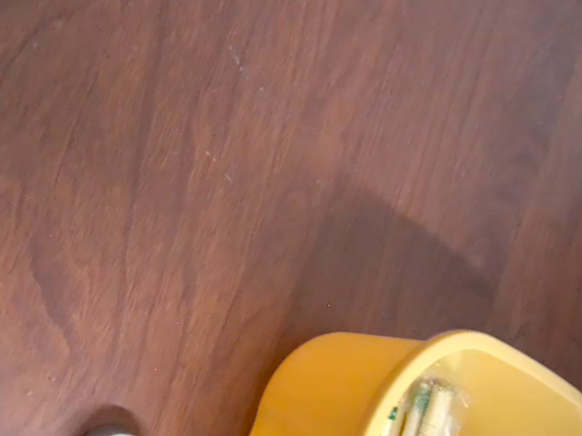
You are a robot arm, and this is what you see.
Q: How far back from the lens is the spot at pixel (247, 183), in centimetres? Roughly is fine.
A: Approx. 21 cm.
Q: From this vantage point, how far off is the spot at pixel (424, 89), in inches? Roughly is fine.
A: Approx. 11 in.
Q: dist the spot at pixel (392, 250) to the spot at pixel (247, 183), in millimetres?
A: Approx. 93 mm.
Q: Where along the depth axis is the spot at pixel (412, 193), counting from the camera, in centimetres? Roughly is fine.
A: Approx. 28 cm.
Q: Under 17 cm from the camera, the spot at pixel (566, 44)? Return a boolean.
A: False
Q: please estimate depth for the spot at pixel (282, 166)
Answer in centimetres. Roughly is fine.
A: Approx. 22 cm.
